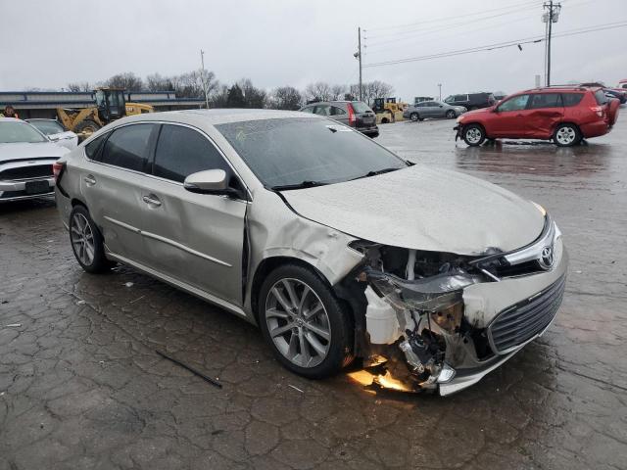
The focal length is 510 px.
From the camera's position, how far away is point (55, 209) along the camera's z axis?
9.40m

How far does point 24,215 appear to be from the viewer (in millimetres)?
8891

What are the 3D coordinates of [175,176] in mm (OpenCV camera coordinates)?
(-1071, -454, 3996)

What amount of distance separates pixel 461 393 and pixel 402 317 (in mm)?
690

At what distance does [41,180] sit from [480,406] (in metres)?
8.63

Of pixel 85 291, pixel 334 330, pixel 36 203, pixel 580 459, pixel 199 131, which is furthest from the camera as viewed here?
pixel 36 203

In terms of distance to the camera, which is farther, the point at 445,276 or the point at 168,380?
the point at 168,380

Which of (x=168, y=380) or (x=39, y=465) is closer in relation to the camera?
(x=39, y=465)

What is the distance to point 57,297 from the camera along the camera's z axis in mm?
4824

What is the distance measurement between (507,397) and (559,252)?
0.99 m

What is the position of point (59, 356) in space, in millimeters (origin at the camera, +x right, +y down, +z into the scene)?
(-1818, 872, 3672)

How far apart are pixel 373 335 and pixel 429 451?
0.64 metres

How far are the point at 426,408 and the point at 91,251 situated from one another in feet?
12.3

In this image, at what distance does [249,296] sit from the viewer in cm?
346

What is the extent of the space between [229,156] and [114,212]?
1.58 meters

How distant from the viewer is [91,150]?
17.0ft

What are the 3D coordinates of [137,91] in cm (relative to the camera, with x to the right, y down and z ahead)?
(-2560, -2090, 7475)

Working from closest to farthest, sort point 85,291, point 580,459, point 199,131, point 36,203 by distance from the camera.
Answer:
point 580,459, point 199,131, point 85,291, point 36,203

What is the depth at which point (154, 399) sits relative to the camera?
3102 millimetres

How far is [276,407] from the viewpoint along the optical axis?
2984mm

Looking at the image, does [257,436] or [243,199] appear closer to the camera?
[257,436]

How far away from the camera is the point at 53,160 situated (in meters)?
9.30

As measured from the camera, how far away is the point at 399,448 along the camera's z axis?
2.61 meters
